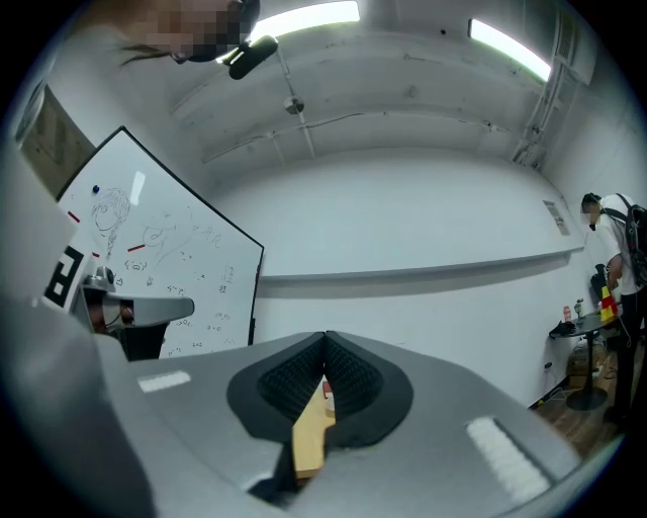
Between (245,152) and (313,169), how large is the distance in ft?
3.48

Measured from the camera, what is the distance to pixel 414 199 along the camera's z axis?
3.933ft

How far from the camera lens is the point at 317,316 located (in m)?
1.10

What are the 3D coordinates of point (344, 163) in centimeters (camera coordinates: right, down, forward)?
(20.5, -106.3, 161.5)

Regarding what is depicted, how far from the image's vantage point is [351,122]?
4.683 ft

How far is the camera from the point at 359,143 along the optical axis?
1.64m

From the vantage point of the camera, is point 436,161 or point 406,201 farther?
point 436,161

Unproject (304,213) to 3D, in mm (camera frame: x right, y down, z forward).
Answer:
(-198, -372, 1354)

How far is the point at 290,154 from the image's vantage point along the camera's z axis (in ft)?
5.87

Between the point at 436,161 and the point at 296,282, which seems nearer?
the point at 296,282

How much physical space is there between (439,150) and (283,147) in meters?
2.03

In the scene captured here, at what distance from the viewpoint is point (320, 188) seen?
1473mm

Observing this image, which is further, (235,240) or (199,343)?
(235,240)

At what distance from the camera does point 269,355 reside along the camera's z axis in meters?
0.07

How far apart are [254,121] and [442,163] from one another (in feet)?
7.87

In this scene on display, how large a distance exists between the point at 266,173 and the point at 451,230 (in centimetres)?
220.4

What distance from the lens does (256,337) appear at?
43.23 inches

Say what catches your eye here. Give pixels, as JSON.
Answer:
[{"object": "table", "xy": [309, 440]}, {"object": "red book", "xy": [325, 386]}]
